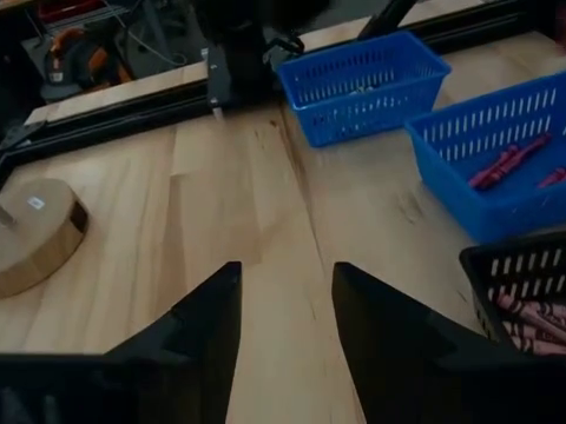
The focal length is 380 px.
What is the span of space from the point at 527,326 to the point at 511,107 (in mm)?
192

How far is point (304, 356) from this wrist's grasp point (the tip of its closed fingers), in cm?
16.4

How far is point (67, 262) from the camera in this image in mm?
360

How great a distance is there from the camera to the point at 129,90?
61.7 centimetres

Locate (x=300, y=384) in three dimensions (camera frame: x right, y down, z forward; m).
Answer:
(0.010, 0.110, 0.242)

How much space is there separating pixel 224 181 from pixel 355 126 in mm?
146

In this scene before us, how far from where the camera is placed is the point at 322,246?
317 mm

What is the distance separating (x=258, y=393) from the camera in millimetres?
242

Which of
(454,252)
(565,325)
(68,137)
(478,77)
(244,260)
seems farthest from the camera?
(68,137)

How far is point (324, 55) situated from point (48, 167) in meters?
0.389

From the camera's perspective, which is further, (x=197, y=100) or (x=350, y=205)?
(x=197, y=100)

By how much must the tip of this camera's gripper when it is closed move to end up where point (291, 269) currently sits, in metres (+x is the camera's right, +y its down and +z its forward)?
(0.004, 0.026, 0.198)

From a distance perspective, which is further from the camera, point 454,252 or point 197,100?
point 197,100

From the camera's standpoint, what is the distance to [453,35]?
0.498 metres

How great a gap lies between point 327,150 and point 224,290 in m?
0.338

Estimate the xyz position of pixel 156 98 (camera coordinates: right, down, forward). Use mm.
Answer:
(-182, -163, 535)

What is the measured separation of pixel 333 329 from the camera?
26.4 centimetres

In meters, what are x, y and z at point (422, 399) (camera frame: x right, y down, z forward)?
(0.023, 0.031, 0.063)

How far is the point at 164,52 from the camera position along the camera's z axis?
2.744 metres

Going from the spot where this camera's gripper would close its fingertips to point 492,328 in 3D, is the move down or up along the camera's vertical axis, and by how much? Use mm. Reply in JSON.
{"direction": "down", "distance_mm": 41}

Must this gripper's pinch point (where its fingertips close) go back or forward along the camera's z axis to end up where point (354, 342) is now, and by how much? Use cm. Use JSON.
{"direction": "back", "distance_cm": 2.0}

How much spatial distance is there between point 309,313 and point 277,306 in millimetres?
25

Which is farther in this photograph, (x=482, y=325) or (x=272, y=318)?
(x=272, y=318)

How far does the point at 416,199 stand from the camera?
1.099 ft

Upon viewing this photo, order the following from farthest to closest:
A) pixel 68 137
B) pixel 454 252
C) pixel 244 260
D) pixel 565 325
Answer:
1. pixel 68 137
2. pixel 244 260
3. pixel 454 252
4. pixel 565 325

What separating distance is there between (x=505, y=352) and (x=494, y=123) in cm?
32.8

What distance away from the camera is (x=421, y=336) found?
0.217ft
